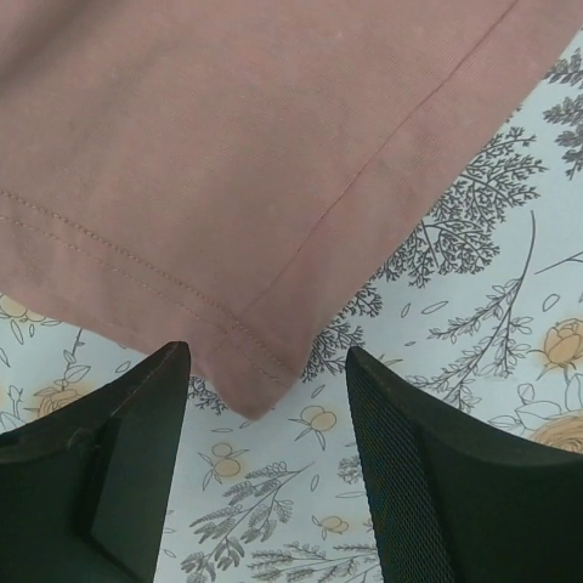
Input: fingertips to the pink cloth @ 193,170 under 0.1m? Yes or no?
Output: Yes.
